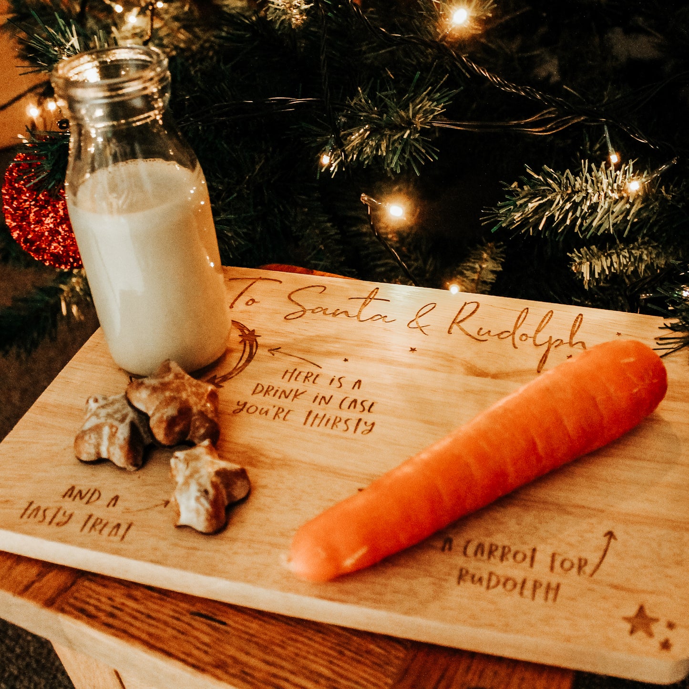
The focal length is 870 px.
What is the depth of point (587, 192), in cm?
43.9
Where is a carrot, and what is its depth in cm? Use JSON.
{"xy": [486, 459], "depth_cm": 34.0}
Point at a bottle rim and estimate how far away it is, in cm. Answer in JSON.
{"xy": [109, 88], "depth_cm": 32.8}
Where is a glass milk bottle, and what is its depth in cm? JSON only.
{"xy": [142, 211], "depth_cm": 34.7}
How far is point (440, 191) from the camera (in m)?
0.543
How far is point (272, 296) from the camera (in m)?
0.453
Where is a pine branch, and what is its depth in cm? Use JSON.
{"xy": [580, 202], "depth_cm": 44.4}
